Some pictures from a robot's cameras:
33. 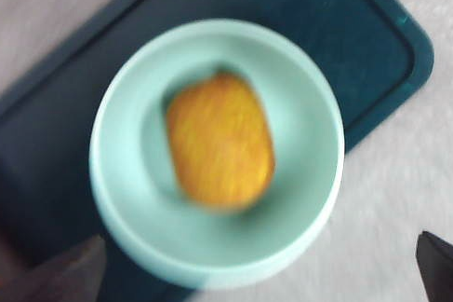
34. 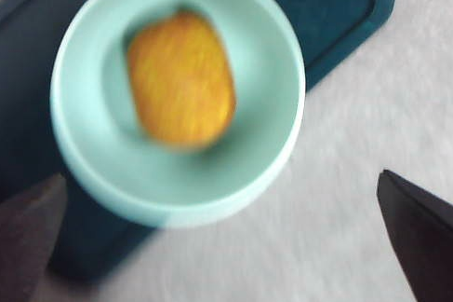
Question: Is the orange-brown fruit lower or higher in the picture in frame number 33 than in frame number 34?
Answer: Lower

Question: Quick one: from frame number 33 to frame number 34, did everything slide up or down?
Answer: Up

